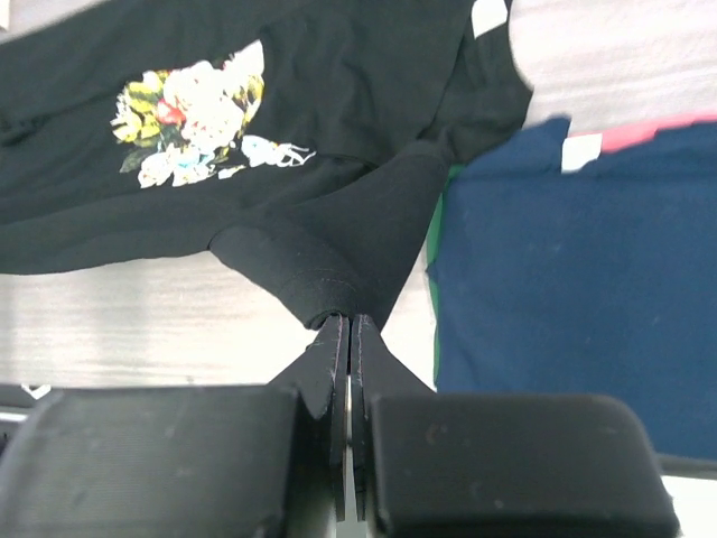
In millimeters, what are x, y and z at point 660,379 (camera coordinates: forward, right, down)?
(290, 200, 74)

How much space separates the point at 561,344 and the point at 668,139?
0.535ft

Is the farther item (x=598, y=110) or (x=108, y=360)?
(x=108, y=360)

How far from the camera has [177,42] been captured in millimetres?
501

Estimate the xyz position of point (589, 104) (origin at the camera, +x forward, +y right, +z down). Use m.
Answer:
(0.377, 0.199, -0.142)

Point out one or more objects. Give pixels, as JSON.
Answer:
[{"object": "shirt", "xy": [336, 263]}]

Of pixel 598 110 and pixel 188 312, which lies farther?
pixel 188 312

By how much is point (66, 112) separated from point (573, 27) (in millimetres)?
585

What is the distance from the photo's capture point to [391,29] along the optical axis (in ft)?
1.388

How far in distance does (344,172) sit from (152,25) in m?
0.315

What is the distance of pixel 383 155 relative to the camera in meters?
0.412

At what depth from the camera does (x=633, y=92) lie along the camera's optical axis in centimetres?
36.7

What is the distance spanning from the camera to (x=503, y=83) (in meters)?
0.387

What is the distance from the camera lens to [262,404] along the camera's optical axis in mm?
34

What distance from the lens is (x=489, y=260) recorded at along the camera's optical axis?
1.088 feet

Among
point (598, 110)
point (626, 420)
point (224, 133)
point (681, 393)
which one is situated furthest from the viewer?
point (224, 133)

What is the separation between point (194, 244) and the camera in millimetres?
439

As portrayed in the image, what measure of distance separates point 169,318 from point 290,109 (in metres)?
0.275
